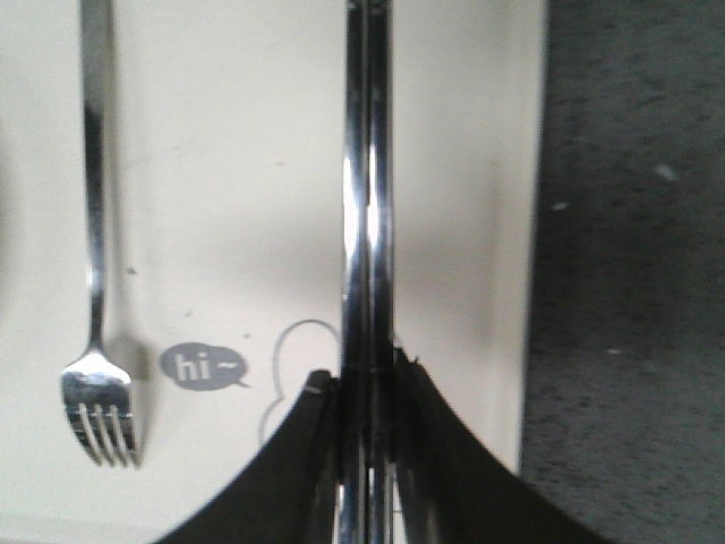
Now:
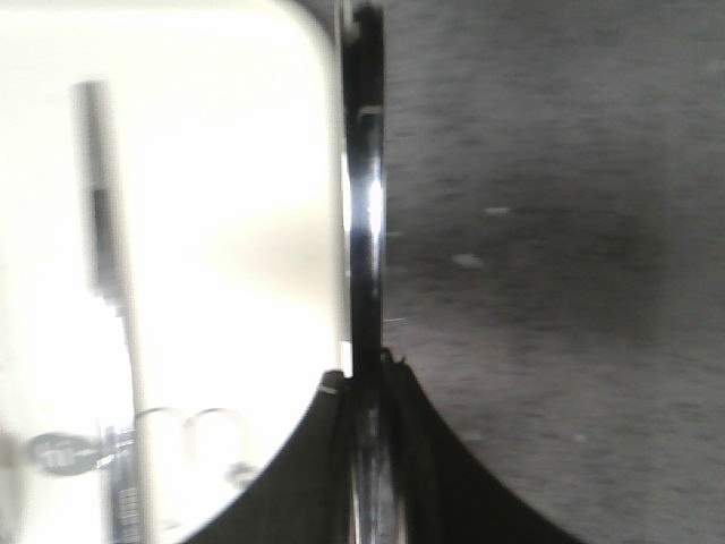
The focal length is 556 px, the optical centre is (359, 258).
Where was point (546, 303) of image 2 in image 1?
out of view
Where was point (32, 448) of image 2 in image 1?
[168, 359]
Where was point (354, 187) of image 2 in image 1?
moved
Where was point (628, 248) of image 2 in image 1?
out of view
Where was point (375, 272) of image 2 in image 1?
moved
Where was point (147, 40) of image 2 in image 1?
out of view
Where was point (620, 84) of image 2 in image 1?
out of view
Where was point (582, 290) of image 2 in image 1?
out of view
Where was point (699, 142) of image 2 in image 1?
out of view
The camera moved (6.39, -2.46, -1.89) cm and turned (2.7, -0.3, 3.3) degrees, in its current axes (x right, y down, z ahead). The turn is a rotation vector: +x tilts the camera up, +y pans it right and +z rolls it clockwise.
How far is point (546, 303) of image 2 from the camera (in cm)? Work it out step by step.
Same point in image 1: out of view, so can't triangulate
Depth by eye ≈ 21.5 cm
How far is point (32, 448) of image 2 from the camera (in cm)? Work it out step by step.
Same point in image 1: (168, 359)
Lens distortion: small
With the camera's turn undone = (168, 359) rotated by (-2.7, 0.3, -3.3) degrees = (176, 397)
Parallax in x = 176 - 32 = 144 px
Pixels from centre = 176 - 359 = -183 px
Depth = (focal length * move right - pixels from centre * move ahead) / parallax = (556 * 6.39 - (-183) * (-1.89)) / 144 = (3552.84 - 345.87) / 144 = 3206.97 / 144 = 22.3 cm
